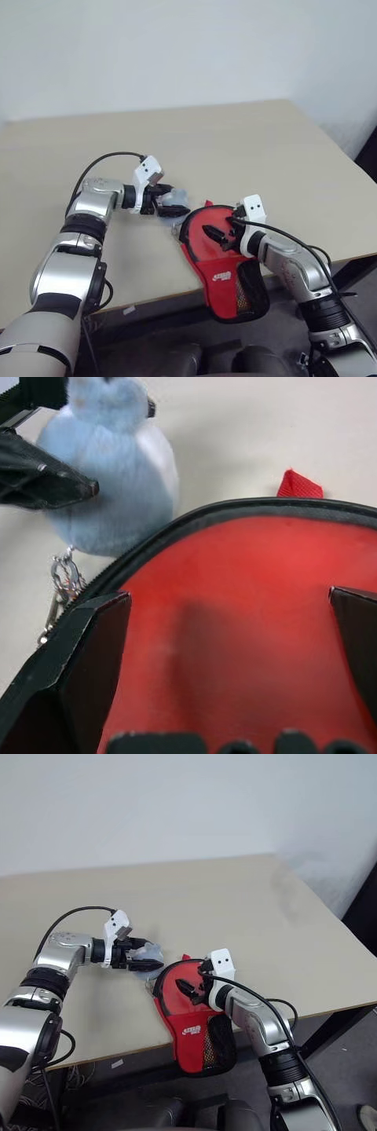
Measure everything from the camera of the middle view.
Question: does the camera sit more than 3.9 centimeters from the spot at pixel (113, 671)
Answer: Yes

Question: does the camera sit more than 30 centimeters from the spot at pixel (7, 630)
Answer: No

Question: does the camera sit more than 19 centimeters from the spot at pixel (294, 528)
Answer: No

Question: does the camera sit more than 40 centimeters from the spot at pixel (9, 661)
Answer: No

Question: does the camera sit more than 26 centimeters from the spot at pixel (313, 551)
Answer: No

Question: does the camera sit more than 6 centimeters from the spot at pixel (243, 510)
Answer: Yes

